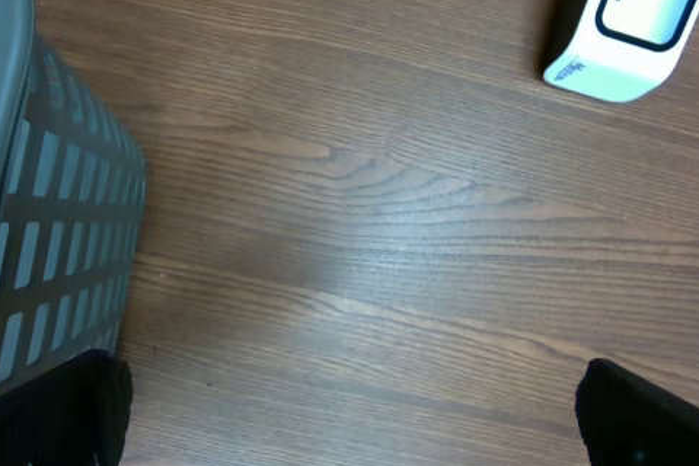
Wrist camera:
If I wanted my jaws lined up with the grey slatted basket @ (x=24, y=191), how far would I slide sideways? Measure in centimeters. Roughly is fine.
Should be 12cm left.

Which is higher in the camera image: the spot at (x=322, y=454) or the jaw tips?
The jaw tips are higher in the camera image.

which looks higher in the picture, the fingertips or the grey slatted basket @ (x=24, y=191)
In the picture, the grey slatted basket @ (x=24, y=191) appears higher than the fingertips.

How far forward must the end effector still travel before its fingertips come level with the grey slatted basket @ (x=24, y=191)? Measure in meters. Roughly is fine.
The grey slatted basket @ (x=24, y=191): 0.09m.

